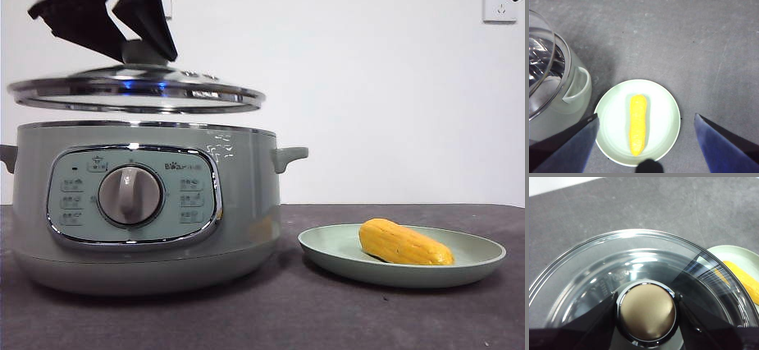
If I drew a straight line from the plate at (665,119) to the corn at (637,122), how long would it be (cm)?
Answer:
7.4 cm
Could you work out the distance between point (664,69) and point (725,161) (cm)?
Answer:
37.3 cm
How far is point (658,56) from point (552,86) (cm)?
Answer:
30.1 cm
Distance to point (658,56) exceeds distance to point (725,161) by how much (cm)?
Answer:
38.3 cm
